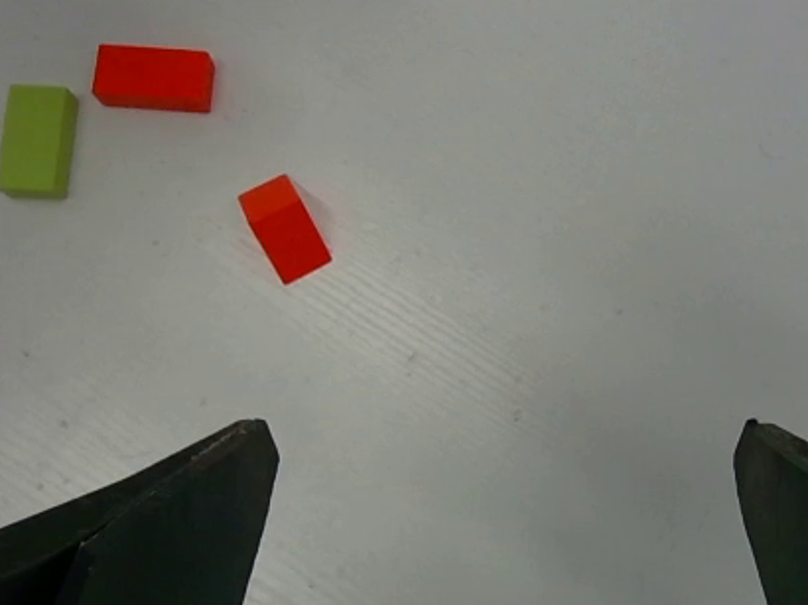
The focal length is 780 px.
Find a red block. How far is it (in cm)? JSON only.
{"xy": [140, 77], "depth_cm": 35.0}
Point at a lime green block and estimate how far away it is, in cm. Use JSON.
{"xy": [40, 125], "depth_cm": 34.4}
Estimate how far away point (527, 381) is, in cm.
35.1
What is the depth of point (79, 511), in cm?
9.7
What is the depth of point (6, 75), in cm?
35.9
